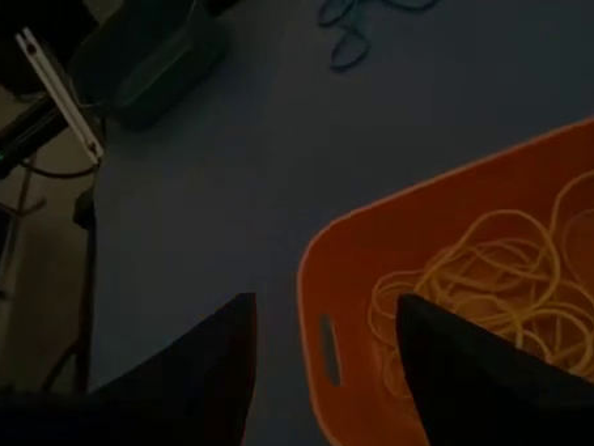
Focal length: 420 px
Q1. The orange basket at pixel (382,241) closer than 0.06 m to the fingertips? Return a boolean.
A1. false

